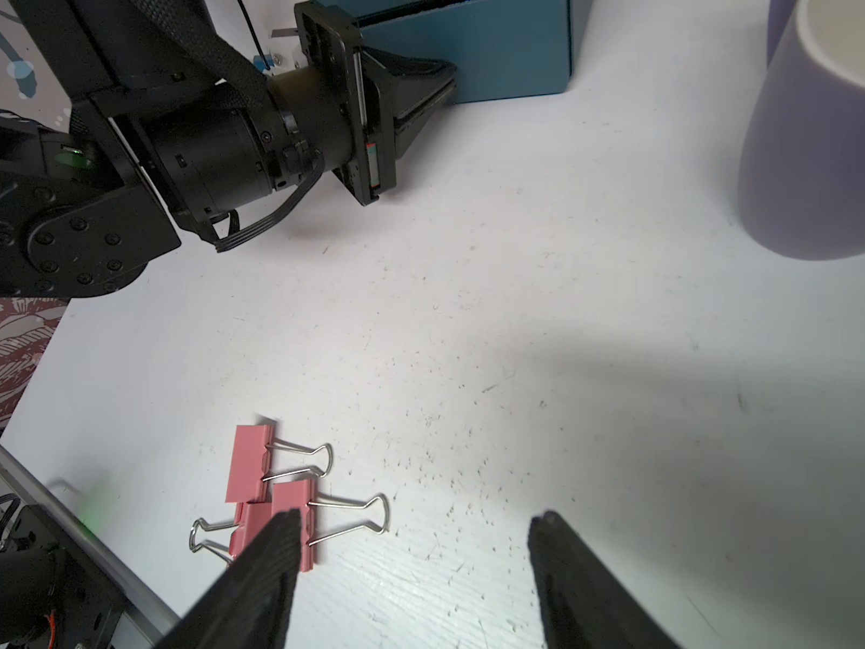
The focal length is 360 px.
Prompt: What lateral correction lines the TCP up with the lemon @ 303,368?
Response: This photo doesn't show any lemon.

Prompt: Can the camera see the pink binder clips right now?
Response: yep

